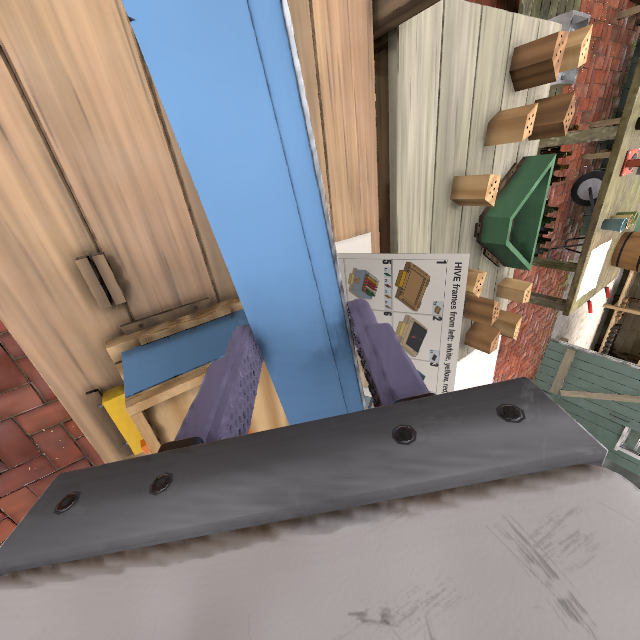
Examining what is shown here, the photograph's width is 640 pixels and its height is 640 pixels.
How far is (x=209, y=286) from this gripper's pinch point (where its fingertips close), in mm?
395

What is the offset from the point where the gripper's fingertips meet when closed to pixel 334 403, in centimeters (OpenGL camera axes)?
(1.7, -4.5, -1.7)

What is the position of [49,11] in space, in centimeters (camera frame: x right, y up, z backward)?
(-28.9, 33.0, -30.9)

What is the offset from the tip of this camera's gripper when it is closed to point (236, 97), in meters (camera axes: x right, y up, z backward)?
(-0.020, 0.080, 0.055)

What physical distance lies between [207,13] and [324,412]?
174mm

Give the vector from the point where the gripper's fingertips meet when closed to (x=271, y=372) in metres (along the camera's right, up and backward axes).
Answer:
(-0.018, -0.024, -0.002)

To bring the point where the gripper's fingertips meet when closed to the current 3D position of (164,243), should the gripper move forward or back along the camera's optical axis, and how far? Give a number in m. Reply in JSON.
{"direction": "forward", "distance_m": 0.286}

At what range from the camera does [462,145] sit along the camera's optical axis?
739 millimetres

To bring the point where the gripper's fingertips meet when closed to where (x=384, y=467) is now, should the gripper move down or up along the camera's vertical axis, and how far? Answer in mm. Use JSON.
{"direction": "down", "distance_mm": 22}

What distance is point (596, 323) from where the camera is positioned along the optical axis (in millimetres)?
5921

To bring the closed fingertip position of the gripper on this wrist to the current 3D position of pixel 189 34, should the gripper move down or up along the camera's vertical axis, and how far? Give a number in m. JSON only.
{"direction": "up", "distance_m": 0.093}

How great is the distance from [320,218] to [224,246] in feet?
0.137

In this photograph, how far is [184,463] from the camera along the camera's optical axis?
0.063 meters

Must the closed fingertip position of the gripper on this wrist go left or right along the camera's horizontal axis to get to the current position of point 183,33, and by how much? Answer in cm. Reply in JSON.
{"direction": "left", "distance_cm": 3.4}

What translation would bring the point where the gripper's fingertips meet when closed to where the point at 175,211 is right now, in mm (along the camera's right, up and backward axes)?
(-208, 167, -281)

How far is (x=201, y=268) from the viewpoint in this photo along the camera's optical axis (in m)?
0.480

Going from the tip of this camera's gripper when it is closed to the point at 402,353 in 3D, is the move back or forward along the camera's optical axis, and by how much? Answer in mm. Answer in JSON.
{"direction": "back", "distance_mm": 53}

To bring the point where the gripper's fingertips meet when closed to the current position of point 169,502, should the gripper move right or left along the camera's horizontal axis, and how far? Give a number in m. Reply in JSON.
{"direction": "left", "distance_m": 0.020}

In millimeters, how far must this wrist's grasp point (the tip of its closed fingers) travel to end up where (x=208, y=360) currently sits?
266
